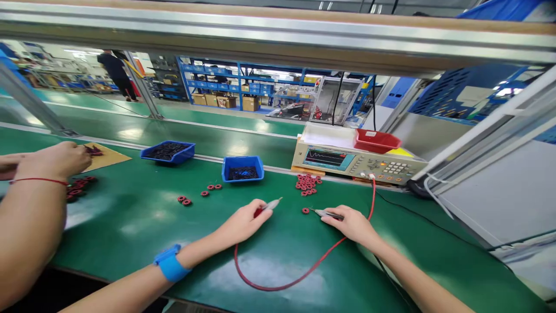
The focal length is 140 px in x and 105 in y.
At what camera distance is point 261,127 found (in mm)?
5279

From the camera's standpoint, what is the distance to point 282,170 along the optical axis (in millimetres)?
519

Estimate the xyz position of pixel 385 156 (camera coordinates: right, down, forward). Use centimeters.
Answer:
(33.0, -1.2, 42.8)

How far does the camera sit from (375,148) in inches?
17.31

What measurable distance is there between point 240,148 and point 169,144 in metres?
1.420

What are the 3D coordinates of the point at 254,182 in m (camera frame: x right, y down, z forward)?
(-0.086, 0.101, 0.451)

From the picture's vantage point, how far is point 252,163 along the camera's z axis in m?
0.519

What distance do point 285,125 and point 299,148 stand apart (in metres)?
0.979

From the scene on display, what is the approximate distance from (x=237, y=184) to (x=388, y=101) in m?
1.121

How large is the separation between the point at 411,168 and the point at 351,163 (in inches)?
6.97

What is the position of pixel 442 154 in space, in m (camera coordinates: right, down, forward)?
(0.489, -0.018, 0.410)

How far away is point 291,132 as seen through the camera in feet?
4.829

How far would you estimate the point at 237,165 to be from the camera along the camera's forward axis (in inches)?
19.83

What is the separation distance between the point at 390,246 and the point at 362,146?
0.340m

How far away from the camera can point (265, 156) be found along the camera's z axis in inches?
67.41

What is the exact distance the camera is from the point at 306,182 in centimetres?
46.5

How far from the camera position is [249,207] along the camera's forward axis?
0.289 metres

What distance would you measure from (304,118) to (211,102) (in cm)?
443.6
